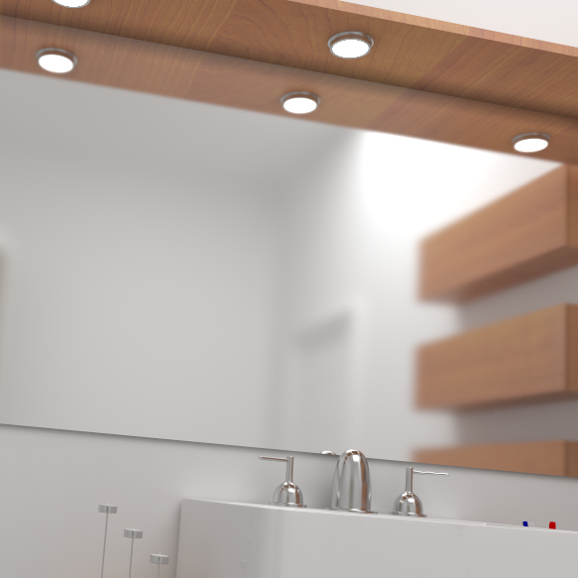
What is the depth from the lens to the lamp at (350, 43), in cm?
191.1
